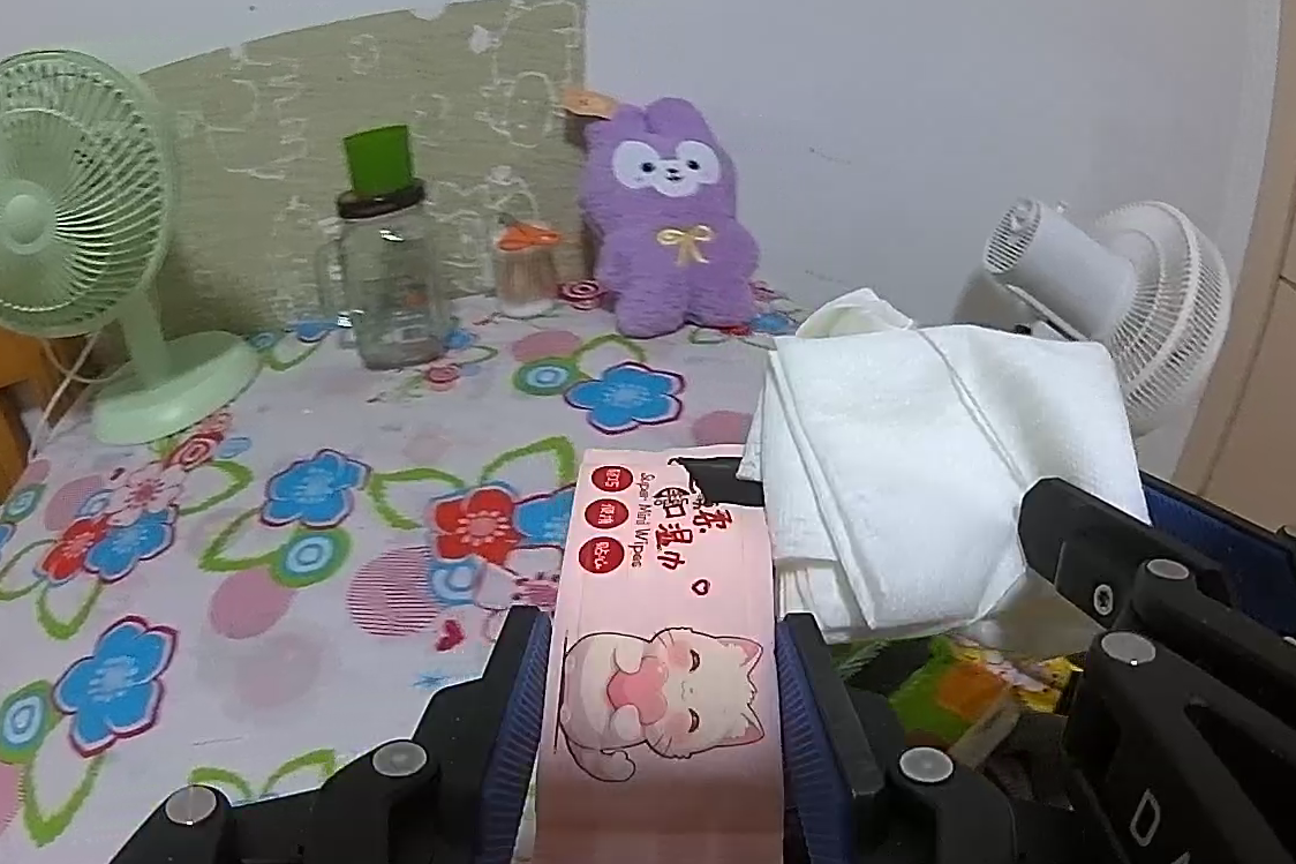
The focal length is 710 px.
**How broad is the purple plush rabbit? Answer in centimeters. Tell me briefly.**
Just about 11.6 cm.

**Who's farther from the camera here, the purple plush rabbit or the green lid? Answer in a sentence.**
The more distant is the purple plush rabbit.

